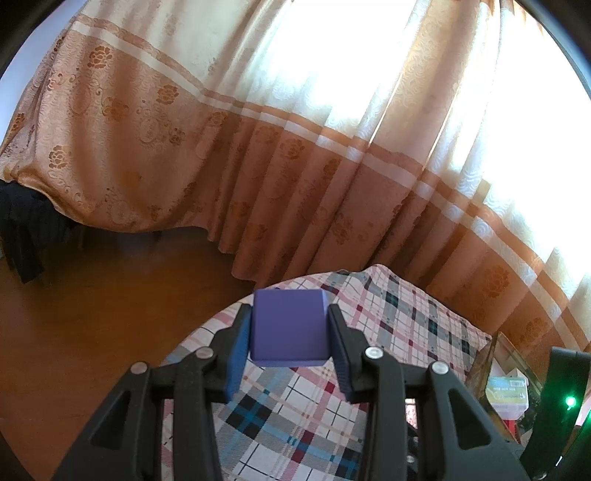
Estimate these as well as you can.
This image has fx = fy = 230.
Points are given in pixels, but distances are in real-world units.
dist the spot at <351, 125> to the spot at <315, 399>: 618 millimetres
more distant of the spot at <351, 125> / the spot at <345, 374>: the spot at <351, 125>
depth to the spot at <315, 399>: 138 millimetres
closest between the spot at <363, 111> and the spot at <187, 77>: the spot at <363, 111>
